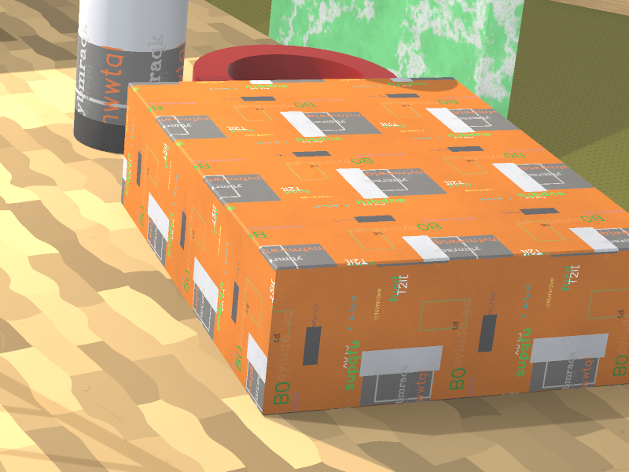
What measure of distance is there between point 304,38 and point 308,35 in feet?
0.045

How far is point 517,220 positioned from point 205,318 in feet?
0.424

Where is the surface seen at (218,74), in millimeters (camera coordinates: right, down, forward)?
(-50, -85, 949)

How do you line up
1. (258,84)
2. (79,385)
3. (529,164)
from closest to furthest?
(79,385)
(529,164)
(258,84)

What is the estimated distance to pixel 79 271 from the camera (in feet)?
2.485

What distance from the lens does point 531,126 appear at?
10.036 feet

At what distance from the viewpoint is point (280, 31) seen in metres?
3.142

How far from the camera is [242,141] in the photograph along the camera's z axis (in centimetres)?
75.1

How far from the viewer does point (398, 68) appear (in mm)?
2849

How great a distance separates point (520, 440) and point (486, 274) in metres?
0.062

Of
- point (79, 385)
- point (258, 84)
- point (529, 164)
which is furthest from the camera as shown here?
point (258, 84)

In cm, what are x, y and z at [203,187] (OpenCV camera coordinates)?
(-4.4, -1.9, 71.0)

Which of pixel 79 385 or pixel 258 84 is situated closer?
pixel 79 385

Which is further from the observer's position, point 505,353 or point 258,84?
point 258,84

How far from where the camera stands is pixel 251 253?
658 mm

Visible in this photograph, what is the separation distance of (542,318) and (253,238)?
0.115 metres

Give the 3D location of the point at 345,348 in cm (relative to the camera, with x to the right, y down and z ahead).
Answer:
(1.1, 4.1, 65.6)

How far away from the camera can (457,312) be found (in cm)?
66.7

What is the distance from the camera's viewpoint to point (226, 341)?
691 mm

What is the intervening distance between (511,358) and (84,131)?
302 millimetres

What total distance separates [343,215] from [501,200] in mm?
71

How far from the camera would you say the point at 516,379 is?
0.689 meters

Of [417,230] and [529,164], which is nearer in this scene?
[417,230]
